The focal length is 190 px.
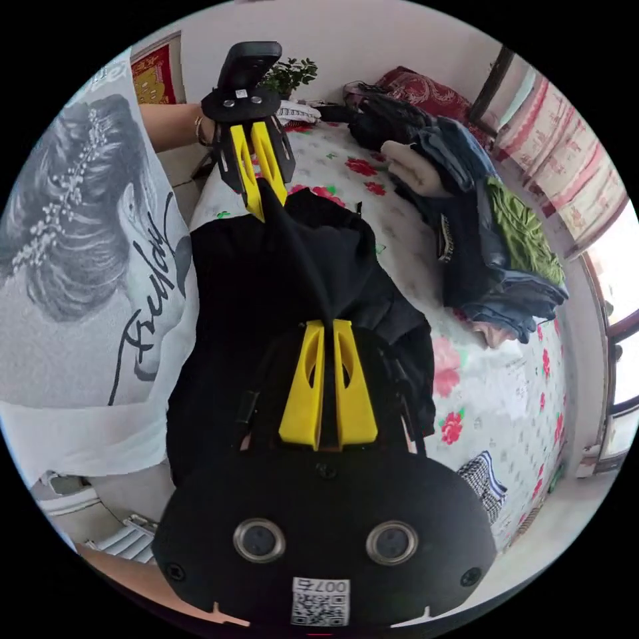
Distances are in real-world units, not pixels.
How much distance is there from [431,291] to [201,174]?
2097 mm

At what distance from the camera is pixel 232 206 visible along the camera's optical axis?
48.4 centimetres

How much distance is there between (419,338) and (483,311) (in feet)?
0.791

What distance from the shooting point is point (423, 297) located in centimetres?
47.7

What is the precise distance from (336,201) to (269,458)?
2.215 feet

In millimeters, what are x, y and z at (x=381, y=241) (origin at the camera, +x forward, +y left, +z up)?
(515, -194, 253)

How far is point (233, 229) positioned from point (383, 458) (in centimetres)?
52.2

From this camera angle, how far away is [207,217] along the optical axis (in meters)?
0.462

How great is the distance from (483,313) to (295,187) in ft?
2.347

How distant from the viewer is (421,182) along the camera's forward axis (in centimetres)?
50.4

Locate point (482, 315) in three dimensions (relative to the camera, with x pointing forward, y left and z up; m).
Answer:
(0.409, -0.469, 0.029)

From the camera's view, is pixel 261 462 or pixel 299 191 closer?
pixel 261 462

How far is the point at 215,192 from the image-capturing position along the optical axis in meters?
0.499

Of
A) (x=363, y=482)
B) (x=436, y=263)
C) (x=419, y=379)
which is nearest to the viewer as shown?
(x=363, y=482)

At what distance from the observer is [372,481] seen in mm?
41

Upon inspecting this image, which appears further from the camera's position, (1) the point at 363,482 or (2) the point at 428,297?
(2) the point at 428,297

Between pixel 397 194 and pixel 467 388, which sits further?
pixel 397 194

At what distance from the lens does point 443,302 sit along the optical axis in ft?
1.572

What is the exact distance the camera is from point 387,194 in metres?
0.602

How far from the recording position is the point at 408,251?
1.707 ft

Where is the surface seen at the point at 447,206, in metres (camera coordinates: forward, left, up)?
(0.448, -0.426, 0.387)

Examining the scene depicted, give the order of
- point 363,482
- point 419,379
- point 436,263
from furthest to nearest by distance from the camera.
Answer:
point 436,263, point 419,379, point 363,482

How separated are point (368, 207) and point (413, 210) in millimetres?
212
